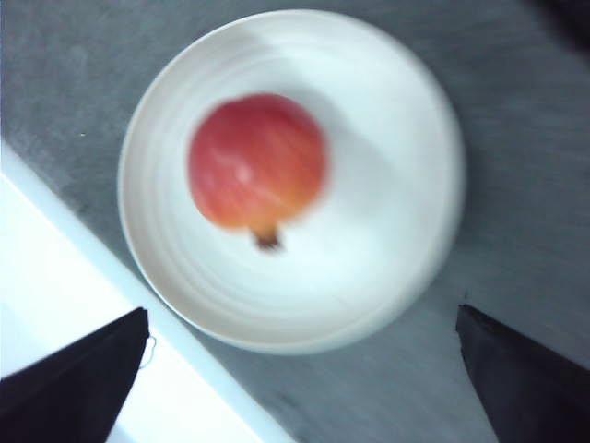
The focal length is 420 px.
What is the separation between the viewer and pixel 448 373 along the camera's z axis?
264 mm

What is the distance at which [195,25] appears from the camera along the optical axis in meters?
0.255

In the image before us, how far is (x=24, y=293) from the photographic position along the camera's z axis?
0.294m

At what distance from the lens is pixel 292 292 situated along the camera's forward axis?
0.877 feet

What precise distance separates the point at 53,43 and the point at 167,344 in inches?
8.31

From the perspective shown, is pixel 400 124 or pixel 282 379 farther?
pixel 282 379

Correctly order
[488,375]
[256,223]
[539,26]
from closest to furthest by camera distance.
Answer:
1. [488,375]
2. [256,223]
3. [539,26]

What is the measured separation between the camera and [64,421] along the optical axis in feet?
0.249

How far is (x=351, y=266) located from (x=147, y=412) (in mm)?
175

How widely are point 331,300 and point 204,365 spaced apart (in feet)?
0.326

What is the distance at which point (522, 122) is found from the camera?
242 millimetres

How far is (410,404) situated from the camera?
26.9cm

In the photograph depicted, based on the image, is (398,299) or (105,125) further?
(105,125)

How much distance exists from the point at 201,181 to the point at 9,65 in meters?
0.182

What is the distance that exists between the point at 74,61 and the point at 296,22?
15.1 centimetres

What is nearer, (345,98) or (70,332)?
(345,98)

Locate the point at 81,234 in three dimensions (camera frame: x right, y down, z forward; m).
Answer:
(-0.150, 0.010, 0.285)

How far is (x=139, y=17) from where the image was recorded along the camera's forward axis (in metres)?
0.260

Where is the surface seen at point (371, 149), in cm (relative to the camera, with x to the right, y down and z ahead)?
(4.1, -4.3, 25.0)

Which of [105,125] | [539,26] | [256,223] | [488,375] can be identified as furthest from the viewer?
[105,125]

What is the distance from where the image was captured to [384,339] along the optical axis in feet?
0.875

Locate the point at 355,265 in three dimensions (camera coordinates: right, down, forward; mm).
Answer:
(33, 28, 259)

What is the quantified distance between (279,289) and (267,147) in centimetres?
10.7
